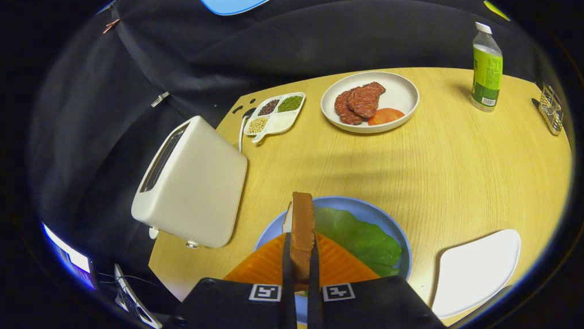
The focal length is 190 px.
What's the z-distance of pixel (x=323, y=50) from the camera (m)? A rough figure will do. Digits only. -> 0.46
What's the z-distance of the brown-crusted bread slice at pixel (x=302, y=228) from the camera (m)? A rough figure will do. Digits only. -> 0.12
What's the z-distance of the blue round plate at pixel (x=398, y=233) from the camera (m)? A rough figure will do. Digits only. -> 0.17
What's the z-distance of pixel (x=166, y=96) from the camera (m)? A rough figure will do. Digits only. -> 0.73
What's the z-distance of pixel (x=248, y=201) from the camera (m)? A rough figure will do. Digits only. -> 0.33
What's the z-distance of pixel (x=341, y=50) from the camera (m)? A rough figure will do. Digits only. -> 0.44
